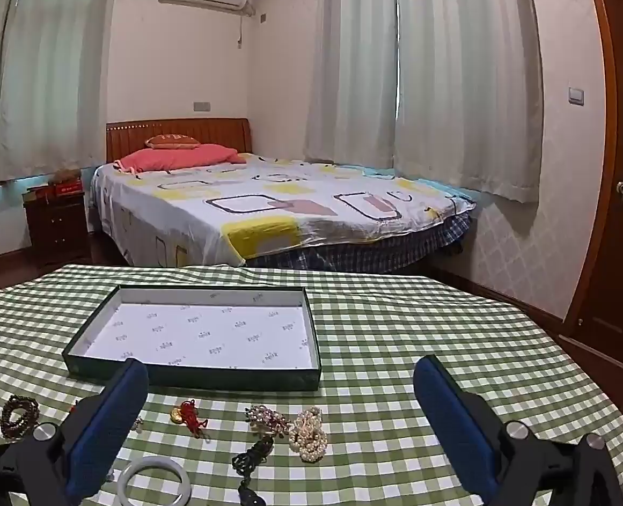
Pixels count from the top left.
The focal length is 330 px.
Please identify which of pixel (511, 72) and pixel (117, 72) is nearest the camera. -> Pixel (511, 72)
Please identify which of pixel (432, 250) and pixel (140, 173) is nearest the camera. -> Pixel (432, 250)
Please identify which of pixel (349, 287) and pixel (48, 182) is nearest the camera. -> Pixel (349, 287)
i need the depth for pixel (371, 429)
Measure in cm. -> Roughly 31 cm
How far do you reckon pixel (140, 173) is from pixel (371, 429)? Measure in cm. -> Roughly 210 cm
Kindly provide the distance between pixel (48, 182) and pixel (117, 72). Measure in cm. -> Roughly 104 cm
